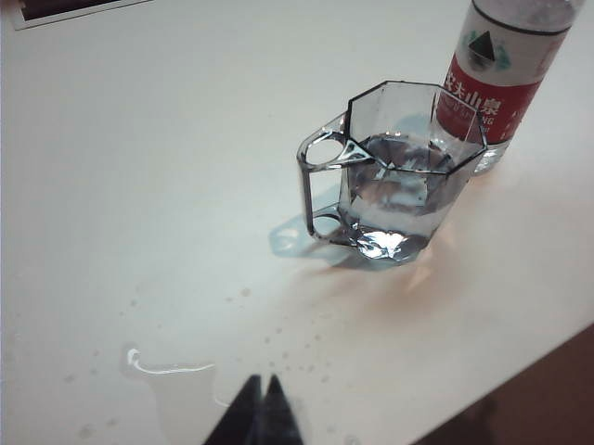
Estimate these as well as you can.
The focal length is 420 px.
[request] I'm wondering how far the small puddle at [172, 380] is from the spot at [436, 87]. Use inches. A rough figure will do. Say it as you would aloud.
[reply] nine inches
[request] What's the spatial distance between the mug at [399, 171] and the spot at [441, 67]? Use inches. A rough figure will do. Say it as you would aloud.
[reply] eleven inches
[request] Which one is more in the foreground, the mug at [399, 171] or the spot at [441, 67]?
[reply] the mug at [399, 171]
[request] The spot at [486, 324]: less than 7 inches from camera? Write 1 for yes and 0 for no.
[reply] 0
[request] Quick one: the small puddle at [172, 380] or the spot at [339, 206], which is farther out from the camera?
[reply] the spot at [339, 206]
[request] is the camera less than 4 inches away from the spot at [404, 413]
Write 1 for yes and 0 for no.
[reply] 0
